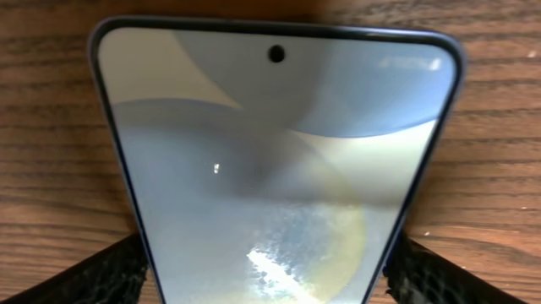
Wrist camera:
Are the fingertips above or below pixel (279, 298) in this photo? above
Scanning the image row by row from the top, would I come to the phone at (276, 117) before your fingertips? yes
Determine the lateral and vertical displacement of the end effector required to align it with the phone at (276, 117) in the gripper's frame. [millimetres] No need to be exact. right: 2 mm / up: 51 mm
